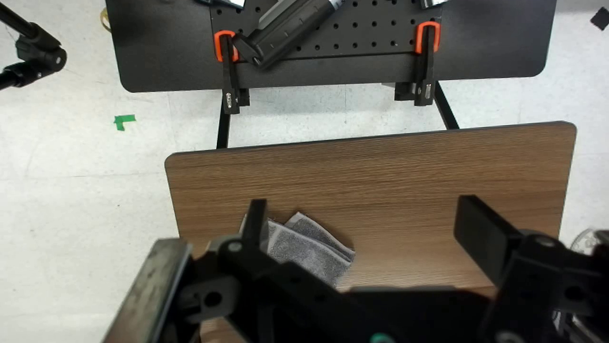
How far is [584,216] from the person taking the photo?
128.7 centimetres

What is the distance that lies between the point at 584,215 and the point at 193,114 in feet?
4.786

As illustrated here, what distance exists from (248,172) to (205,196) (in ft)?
0.264

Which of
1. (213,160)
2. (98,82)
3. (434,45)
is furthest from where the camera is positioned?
(98,82)

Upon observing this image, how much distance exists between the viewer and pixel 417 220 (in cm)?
57.8

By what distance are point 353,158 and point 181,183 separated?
0.900ft

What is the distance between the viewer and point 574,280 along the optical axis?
111 mm

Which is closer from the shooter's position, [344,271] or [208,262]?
[208,262]

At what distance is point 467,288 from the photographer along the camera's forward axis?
618 mm

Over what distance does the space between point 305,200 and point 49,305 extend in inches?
57.22

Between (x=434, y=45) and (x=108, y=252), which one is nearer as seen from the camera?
(x=434, y=45)

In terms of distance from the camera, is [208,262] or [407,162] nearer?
[208,262]

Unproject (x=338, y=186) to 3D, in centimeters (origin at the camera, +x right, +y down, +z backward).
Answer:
(5.4, 2.2, -56.0)

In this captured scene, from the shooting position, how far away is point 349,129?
48.38 inches

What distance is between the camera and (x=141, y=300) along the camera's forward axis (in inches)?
3.48

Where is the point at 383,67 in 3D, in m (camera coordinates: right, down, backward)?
(0.112, -0.150, -0.501)

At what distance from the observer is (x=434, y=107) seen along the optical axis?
1.201 m

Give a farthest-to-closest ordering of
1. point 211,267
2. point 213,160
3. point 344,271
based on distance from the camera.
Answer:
point 344,271 > point 213,160 > point 211,267

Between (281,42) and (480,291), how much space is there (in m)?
0.538

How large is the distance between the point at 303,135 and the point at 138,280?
45.27 inches

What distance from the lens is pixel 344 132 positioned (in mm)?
1232

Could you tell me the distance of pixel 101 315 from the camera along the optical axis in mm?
1459

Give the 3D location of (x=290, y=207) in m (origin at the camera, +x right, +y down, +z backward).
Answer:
(-0.024, 0.057, -0.570)
